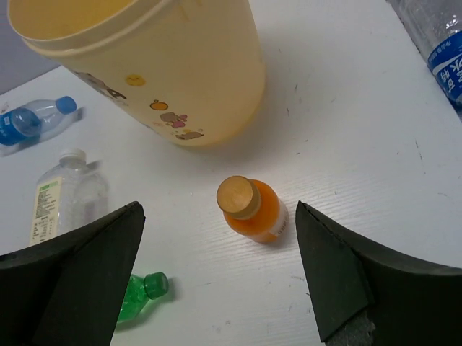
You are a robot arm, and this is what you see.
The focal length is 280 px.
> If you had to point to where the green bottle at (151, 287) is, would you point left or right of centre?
left
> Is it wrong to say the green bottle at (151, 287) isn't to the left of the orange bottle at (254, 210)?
yes
